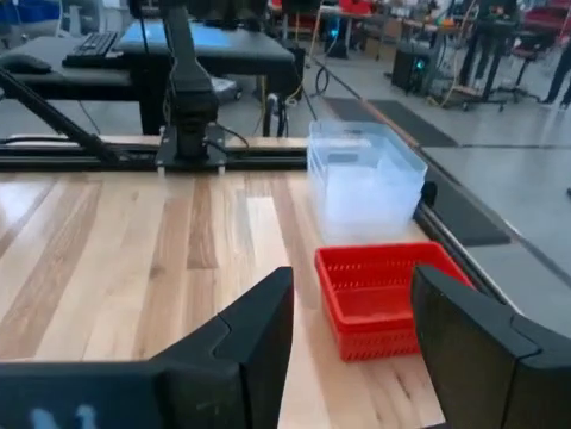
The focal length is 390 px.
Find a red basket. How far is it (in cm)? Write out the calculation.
Location: (364, 272)
Edges: (390, 244), (402, 353)
Size in pixels = √((402 − 390)² + (353 − 244)²) = 110 px
Real size ≈ 12.2 cm
Distance = focal length × real size ÷ size in pixels = 390 × 12.2 ÷ 110 = 43.3 cm
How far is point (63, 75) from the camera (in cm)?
101.6
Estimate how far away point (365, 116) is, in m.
4.14
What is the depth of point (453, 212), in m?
2.56
